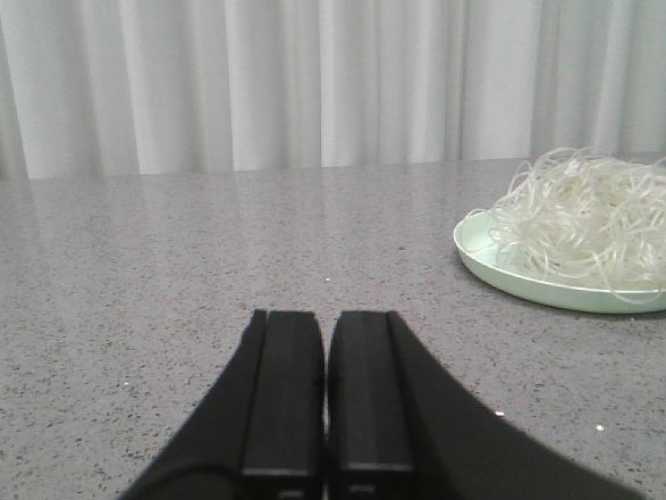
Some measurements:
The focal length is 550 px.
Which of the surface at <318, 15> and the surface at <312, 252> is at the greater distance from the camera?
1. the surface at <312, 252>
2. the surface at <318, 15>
2.
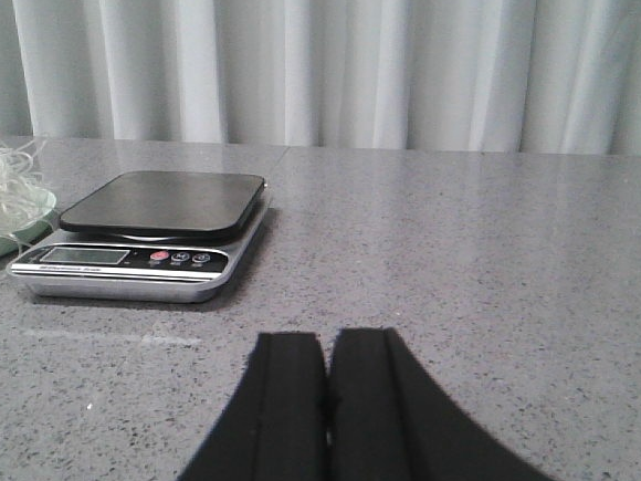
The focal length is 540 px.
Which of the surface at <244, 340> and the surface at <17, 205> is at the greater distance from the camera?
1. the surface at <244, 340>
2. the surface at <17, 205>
2.
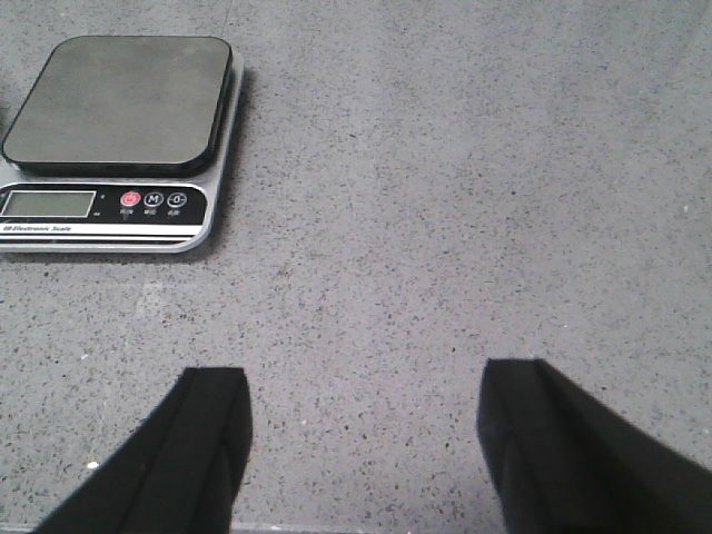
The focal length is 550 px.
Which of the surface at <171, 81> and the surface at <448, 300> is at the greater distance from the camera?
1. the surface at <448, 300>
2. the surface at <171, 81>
2.
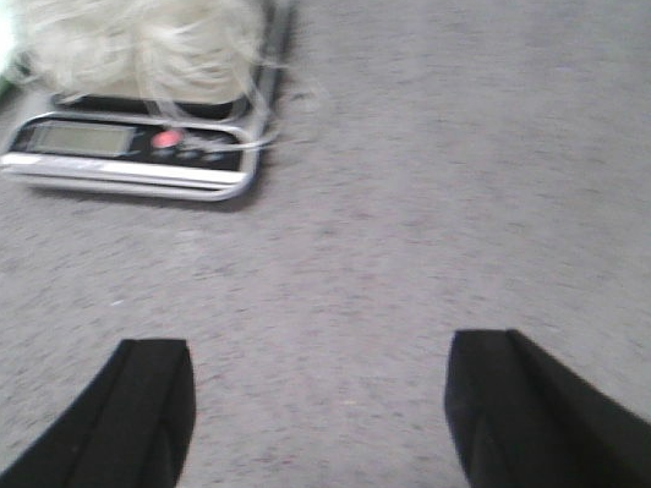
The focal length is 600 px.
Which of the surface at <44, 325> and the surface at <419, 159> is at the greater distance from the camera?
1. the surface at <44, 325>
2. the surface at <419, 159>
2.
